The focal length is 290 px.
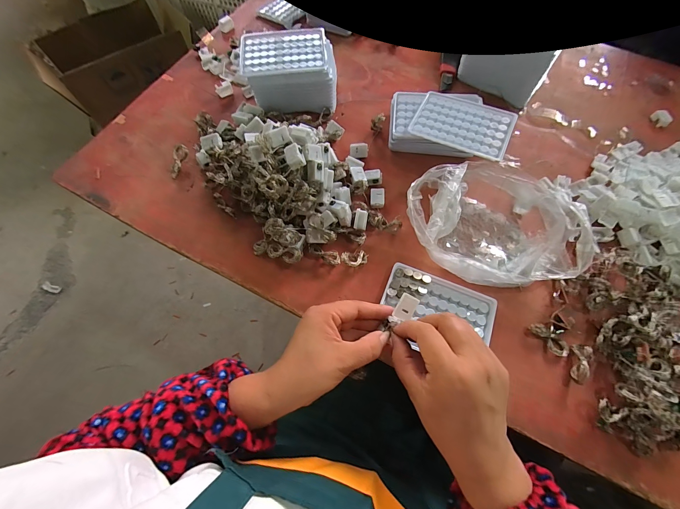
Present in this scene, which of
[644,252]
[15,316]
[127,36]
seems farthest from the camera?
[127,36]

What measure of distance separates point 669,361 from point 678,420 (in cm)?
6.0

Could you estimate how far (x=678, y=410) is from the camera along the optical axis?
296mm

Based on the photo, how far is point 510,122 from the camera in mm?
403

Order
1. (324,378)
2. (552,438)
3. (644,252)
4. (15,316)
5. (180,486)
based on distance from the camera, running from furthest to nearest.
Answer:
(15,316), (644,252), (552,438), (324,378), (180,486)

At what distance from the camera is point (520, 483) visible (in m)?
0.225

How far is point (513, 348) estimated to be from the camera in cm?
34.0

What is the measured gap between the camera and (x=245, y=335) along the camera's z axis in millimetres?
862

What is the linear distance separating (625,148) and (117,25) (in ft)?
4.902

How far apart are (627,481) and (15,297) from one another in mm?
1428

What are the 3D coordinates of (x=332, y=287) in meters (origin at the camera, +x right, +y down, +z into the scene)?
(-0.009, 0.042, 0.370)

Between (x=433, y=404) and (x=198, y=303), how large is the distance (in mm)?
840

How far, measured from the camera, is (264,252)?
1.259ft

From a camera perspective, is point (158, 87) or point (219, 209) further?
point (158, 87)

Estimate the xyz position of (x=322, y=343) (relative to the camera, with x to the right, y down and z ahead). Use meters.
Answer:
(-0.016, 0.079, 0.261)

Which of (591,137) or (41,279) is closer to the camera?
(591,137)

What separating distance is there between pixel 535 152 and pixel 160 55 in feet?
3.687

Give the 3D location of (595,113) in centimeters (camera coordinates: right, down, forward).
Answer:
(43.1, -23.8, 49.2)

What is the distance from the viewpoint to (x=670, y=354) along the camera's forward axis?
1.072 ft

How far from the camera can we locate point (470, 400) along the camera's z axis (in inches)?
8.69

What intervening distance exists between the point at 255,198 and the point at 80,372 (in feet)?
2.820

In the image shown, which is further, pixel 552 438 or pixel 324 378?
pixel 552 438

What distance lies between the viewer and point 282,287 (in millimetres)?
372
